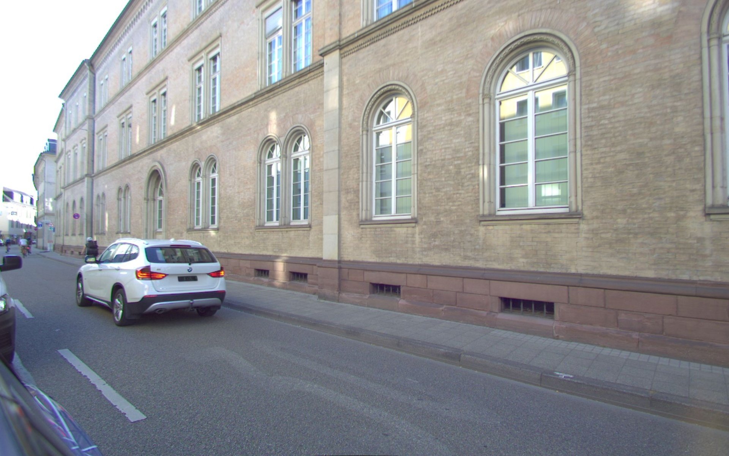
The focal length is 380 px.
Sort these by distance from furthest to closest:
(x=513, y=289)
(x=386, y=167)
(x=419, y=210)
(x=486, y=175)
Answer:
(x=386, y=167)
(x=419, y=210)
(x=486, y=175)
(x=513, y=289)

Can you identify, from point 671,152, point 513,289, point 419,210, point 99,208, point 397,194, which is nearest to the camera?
point 671,152

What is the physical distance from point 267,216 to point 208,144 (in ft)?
15.1

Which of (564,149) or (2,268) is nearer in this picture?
(2,268)

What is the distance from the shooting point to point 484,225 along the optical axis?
21.1ft

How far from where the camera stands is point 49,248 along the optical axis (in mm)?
46151

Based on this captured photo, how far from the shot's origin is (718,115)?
4.47m

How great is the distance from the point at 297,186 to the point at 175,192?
8.29m

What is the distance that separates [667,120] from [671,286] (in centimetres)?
202

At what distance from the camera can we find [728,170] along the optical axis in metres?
4.38

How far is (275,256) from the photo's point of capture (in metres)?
11.2

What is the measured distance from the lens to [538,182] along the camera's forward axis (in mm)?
6068

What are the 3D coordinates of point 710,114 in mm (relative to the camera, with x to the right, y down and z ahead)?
(4173, -1290, 4502)

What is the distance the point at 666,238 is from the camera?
4.74m

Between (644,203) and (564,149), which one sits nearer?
(644,203)

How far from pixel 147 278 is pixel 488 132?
606cm

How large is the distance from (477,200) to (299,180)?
5862 mm

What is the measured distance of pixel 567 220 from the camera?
218 inches

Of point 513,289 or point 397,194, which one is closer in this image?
point 513,289

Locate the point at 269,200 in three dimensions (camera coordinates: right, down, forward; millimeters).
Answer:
(-2831, -826, 12001)

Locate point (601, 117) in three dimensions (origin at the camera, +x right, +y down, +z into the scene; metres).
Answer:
(3.38, -1.48, 5.27)

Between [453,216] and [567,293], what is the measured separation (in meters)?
2.19

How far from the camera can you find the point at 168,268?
598 centimetres
